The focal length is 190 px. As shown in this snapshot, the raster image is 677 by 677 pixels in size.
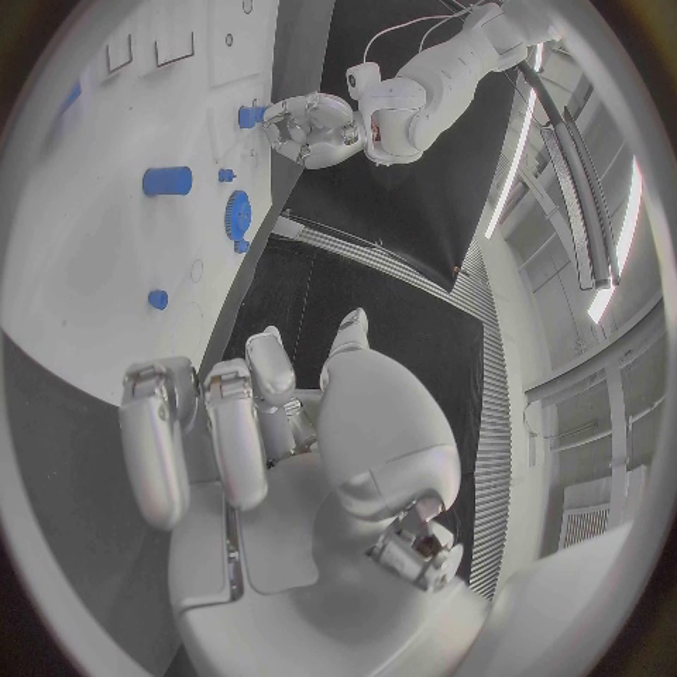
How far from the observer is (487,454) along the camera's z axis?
827 mm

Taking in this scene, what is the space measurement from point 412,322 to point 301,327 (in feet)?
1.909

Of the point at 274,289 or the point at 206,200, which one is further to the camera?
the point at 274,289

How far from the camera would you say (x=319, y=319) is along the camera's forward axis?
89.0cm

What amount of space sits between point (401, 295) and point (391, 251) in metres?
0.245

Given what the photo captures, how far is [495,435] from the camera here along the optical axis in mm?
873

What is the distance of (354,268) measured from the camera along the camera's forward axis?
996 mm

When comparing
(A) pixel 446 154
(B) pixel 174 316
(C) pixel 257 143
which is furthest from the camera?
(A) pixel 446 154

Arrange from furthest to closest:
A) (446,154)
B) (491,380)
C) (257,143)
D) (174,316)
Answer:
(491,380) > (446,154) > (257,143) > (174,316)

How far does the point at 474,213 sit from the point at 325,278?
99.9cm

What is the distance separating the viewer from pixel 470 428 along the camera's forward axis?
86.5 centimetres

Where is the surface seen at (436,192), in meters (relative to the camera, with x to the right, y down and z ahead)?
(0.600, -0.662, 0.861)

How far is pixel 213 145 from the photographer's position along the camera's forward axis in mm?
147

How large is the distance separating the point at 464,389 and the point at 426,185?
0.944 m

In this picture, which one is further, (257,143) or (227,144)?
(257,143)

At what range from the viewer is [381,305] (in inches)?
37.85

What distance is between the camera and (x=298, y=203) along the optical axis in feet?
3.077

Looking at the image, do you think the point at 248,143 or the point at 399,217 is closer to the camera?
the point at 248,143

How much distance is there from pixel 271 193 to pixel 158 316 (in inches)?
13.54

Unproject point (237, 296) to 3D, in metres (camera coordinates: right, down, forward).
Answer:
(-0.182, -0.066, 0.348)

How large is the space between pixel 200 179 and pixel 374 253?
106.1 centimetres

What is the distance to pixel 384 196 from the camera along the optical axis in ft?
2.985

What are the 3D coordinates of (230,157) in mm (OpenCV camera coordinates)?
(-130, -191, 187)
